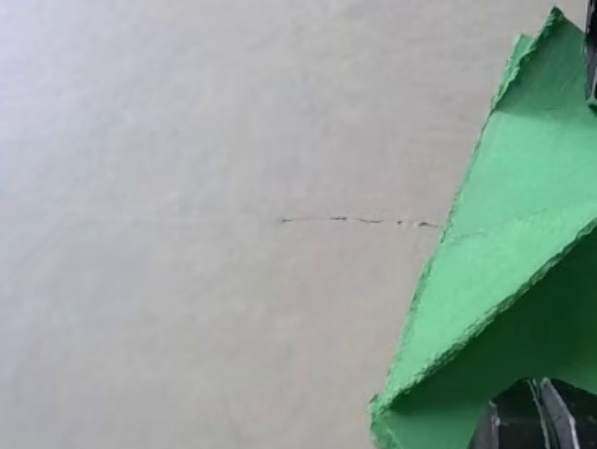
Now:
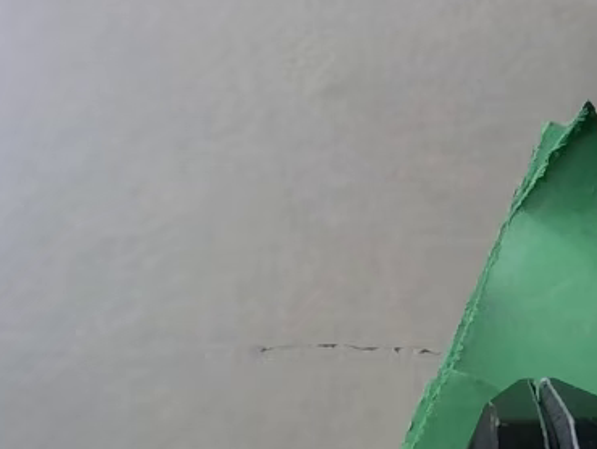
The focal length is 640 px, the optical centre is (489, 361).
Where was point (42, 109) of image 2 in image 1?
[100, 28]
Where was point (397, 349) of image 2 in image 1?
[400, 222]
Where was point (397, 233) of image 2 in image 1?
[405, 128]
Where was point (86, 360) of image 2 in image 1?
[133, 228]
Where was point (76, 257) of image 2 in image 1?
[127, 148]
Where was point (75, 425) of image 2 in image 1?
[123, 277]
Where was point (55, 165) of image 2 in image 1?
[110, 74]
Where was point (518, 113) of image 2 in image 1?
[523, 27]
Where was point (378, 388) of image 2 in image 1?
[380, 252]
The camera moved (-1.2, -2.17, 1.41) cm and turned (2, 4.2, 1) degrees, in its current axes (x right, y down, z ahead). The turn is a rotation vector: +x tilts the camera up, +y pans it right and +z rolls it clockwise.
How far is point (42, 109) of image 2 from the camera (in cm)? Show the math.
Match in image 1: (100, 28)
Lens distortion: too large to triangulate
Estimated depth ~ 14.9 cm
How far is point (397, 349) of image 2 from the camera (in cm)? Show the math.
Match in image 1: (400, 222)
Lens distortion: small
Without the rotation = (400, 222) rotated by (-2, -4.2, -1) degrees = (350, 246)
Parallax in y = 246 - 349 = -103 px
Pixels from centre = 246 - 361 = -115 px
Depth = (focal length * move down - pixels from centre * move ahead) / parallax = (640 * (-2.17) - (-115) * 1.41) / (-103) = (-1388.8 - (-162.15)) / (-103) = -1226.65 / (-103) = 11.9 cm
